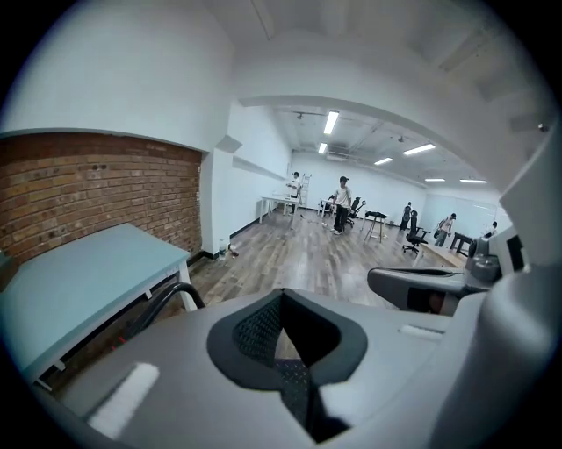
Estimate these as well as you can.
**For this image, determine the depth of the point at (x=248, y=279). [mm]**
1457 mm.

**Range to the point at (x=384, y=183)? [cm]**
Roughly 515.9 cm.

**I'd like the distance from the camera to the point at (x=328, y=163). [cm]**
The camera is 562.3 cm from the point at (x=328, y=163).

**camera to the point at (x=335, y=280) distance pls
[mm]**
Around 1599 mm.

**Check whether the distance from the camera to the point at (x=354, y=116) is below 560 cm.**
Yes

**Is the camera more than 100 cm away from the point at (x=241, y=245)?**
Yes

